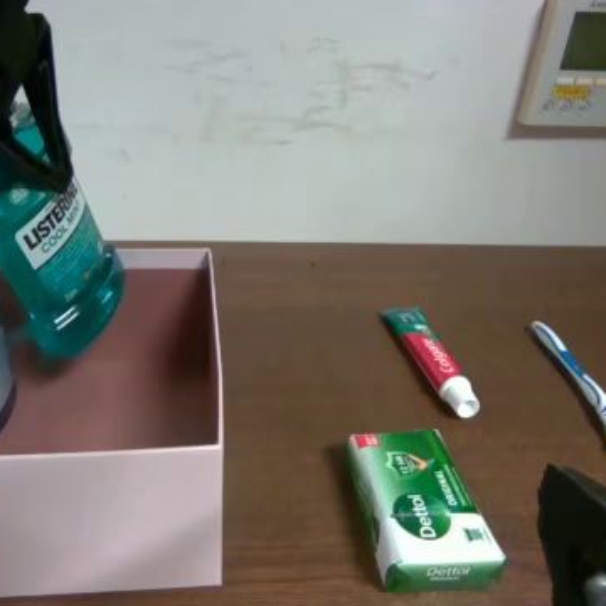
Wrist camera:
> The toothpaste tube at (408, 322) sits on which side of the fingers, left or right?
right
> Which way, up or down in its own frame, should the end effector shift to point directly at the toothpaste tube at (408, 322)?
down
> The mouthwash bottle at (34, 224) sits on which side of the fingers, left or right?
left
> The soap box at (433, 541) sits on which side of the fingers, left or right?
right
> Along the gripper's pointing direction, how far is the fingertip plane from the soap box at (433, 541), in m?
0.114 metres
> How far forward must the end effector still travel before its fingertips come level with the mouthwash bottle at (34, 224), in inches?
7.2 inches
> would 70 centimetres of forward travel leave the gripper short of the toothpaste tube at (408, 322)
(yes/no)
no
